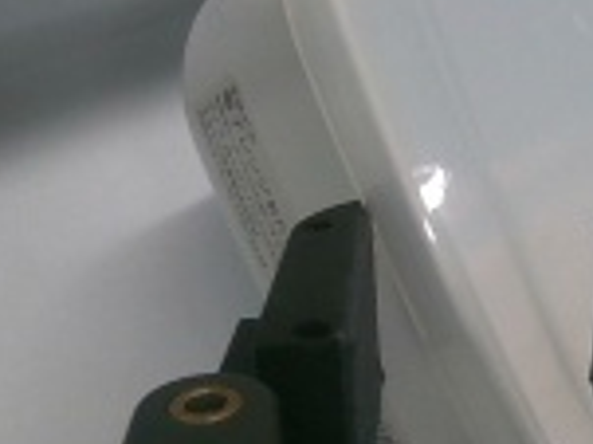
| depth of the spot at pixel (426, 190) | 104 millimetres |
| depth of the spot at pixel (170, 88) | 201 millimetres |
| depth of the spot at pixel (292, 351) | 76 millimetres |
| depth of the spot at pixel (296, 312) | 81 millimetres |
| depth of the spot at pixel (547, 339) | 111 millimetres |
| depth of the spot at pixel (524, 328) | 108 millimetres |
